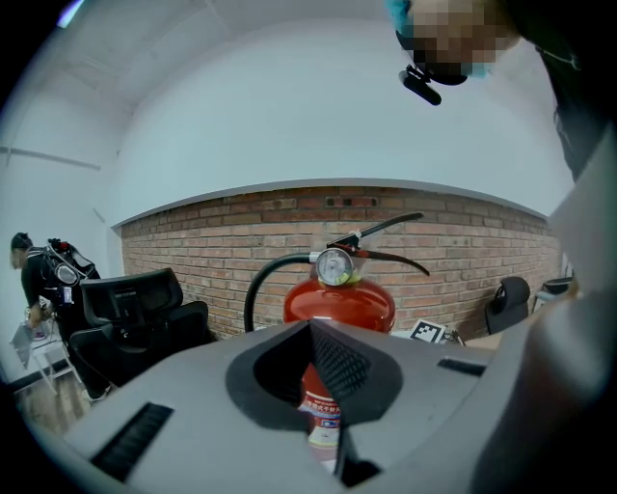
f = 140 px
the spot at pixel x=377, y=323 camera distance: 0.122m
the spot at pixel x=306, y=182 camera depth: 0.531m
shallower of the spot at pixel x=309, y=157 and the spot at pixel x=313, y=210: The spot at pixel x=309, y=157
3D distance between the spot at pixel x=306, y=182 and the spot at pixel x=201, y=136: 0.647m
straight-line distance the spot at pixel x=229, y=215 to the spot at pixel x=217, y=188: 0.181m
depth of the spot at pixel x=201, y=136: 0.547m
more remote of the spot at pixel x=229, y=215 and the spot at pixel x=217, y=188: The spot at pixel x=229, y=215
